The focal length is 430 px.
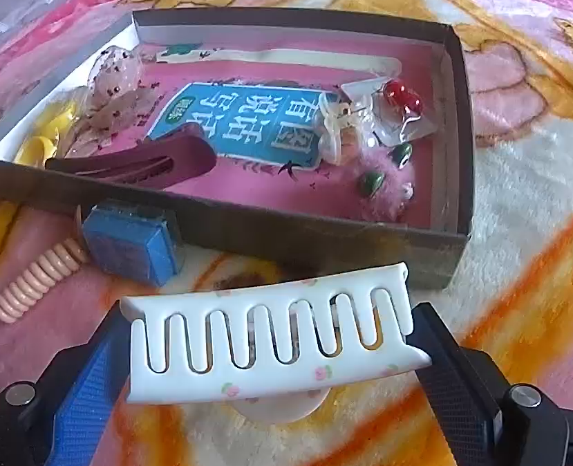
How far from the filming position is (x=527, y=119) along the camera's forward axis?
268mm

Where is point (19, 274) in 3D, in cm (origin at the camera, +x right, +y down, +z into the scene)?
(-15.5, 2.7, 21.2)

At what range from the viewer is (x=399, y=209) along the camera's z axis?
205mm

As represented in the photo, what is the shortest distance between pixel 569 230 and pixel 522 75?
0.599 feet

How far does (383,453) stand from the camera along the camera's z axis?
0.147 metres

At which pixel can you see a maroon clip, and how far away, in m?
[139, 168], 0.227 m

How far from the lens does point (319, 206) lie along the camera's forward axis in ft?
0.740

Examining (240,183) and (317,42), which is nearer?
(240,183)

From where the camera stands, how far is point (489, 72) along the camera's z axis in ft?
1.037

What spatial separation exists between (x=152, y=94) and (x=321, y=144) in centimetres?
11.4

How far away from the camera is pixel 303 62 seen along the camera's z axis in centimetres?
32.9

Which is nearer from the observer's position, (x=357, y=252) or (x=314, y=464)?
(x=314, y=464)

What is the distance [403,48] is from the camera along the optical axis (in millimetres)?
317

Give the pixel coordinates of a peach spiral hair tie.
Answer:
[39,282]

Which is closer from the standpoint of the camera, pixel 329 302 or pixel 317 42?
pixel 329 302

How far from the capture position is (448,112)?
10.39 inches

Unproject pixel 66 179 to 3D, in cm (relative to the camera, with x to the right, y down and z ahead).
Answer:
(-11.6, -2.7, 20.1)

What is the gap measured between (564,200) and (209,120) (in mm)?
235

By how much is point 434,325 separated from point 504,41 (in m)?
0.379

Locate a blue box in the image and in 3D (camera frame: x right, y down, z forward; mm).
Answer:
(132, 244), at (-68, 6, 180)
